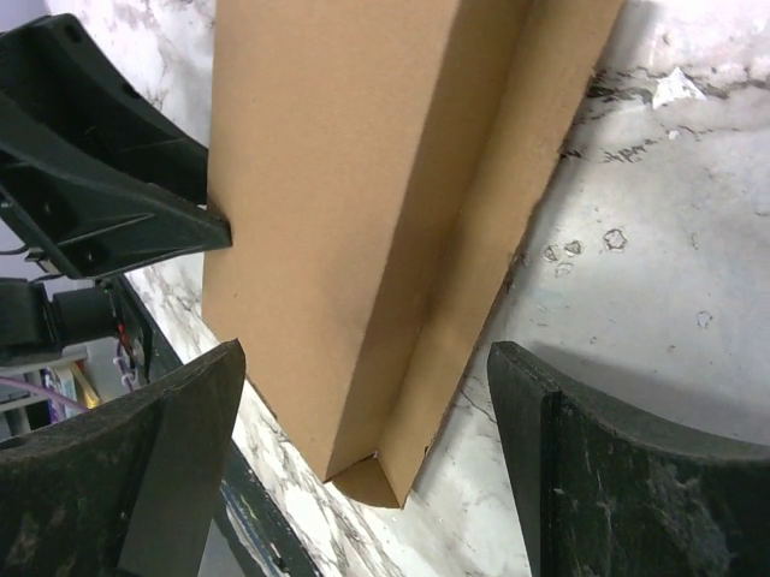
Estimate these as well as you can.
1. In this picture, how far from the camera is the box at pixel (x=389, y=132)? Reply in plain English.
The camera's distance to the box comes out to 5 in.
